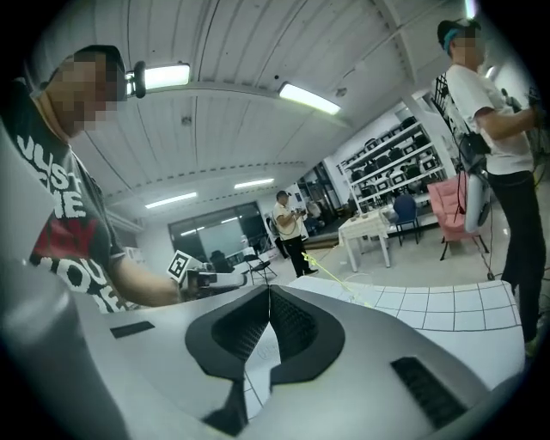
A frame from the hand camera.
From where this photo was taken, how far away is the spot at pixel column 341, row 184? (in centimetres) That's 606.2 cm.
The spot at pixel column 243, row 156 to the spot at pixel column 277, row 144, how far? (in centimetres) approx 82.2 cm
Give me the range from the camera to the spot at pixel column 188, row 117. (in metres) Its depth is about 1.317 m.
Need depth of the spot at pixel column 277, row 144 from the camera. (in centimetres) Somewhere near 276.5 cm.
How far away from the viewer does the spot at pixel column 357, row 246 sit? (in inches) 108.7 in or so.
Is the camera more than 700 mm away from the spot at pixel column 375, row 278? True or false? true
